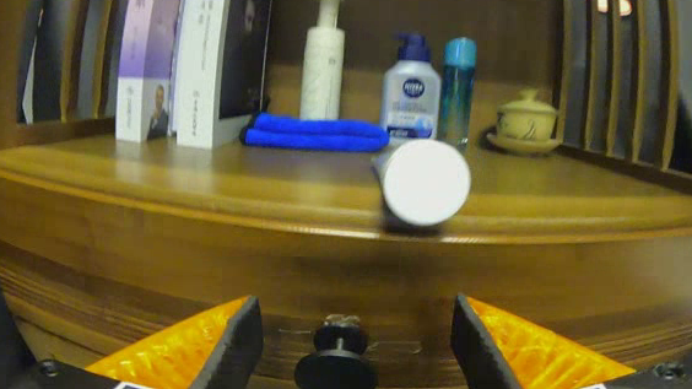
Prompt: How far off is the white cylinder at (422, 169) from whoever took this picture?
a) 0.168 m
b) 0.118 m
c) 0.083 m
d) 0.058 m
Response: a

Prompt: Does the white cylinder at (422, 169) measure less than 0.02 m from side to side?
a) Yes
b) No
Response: b

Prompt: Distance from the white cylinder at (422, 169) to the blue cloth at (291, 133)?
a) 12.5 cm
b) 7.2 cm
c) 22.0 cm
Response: c

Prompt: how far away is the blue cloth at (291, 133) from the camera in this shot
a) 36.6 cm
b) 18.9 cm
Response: a

